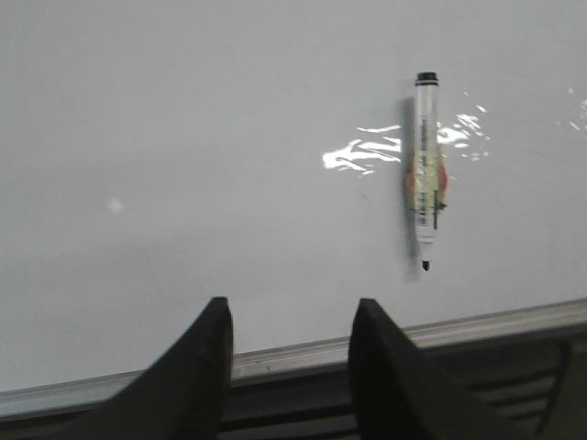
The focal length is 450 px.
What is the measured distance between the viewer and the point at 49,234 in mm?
337

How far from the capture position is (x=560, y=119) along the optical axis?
0.334 meters

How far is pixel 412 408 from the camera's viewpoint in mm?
70

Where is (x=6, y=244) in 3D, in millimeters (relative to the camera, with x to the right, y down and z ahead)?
(-212, 31, 337)

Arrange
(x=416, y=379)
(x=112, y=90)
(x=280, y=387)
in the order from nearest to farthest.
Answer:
(x=416, y=379)
(x=112, y=90)
(x=280, y=387)

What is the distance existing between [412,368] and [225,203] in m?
0.267

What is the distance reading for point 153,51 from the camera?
32.6 cm

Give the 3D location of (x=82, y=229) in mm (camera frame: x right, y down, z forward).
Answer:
(-157, 21, 337)

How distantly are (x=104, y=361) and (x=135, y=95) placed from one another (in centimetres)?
20.1

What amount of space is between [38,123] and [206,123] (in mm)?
121

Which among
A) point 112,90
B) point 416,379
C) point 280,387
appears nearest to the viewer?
point 416,379

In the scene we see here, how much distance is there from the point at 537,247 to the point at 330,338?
0.558ft

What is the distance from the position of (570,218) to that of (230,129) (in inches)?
10.25

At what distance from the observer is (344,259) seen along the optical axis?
1.120ft

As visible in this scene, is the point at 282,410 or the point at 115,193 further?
the point at 282,410

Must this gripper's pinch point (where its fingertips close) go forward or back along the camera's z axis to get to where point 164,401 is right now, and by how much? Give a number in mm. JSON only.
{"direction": "back", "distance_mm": 47}

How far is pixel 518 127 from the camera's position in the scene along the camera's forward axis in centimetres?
33.5

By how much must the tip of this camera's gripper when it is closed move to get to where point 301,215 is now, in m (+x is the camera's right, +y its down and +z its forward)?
(0.006, -0.022, 0.222)

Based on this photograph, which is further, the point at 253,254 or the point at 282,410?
the point at 282,410

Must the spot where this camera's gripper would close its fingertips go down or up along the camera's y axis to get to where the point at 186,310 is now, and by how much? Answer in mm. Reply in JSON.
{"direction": "down", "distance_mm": 49}

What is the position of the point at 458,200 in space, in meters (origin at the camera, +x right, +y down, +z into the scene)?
(0.122, -0.001, 0.339)

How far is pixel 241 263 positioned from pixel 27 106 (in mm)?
191

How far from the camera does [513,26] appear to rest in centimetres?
32.8

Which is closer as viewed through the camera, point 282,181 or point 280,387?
point 282,181

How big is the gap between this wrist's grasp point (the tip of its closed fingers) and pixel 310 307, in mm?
233

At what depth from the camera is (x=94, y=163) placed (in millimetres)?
333

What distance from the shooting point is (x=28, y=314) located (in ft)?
1.121
